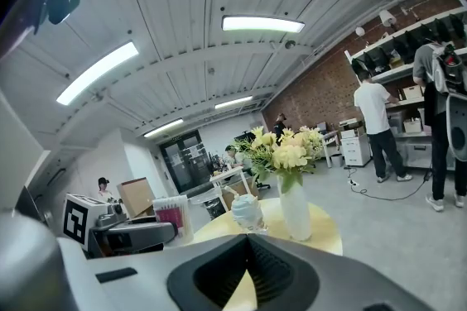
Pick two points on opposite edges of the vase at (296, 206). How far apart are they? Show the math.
Physical span ≈ 6.7 cm
Edges: (281, 209), (307, 204)
Span in the image = √((307 - 281)² + (209 - 204)²) = 26 px
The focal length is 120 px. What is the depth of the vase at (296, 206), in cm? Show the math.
Distance = focal length × physical span / span in the image = 120 × 6.7 / 26 = 30.9 cm
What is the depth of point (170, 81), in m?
1.956
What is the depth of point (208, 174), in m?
4.639
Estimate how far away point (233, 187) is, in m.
2.248
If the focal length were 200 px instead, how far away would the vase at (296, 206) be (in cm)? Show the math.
Distance = focal length × physical span / span in the image = 200 × 6.7 / 26 = 51.5 cm
